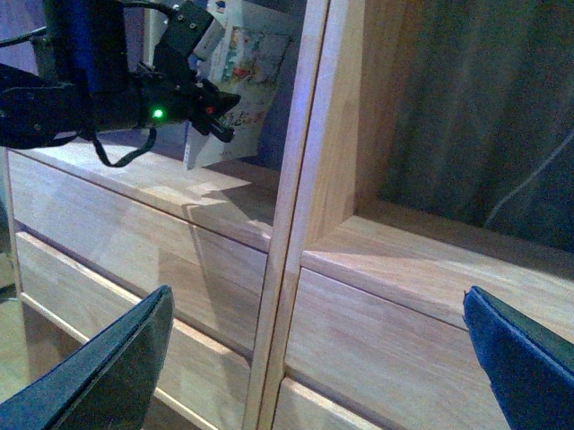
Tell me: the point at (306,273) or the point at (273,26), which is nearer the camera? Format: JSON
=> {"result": "point at (306,273)"}
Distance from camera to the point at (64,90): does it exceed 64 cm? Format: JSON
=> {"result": false}
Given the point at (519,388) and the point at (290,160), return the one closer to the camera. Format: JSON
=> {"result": "point at (519,388)"}
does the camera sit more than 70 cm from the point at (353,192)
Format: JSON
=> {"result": false}
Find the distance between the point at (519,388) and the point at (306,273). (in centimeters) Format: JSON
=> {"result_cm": 30.5}
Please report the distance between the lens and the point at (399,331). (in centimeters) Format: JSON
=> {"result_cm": 34.3}
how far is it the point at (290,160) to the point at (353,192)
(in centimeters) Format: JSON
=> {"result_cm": 15.8}
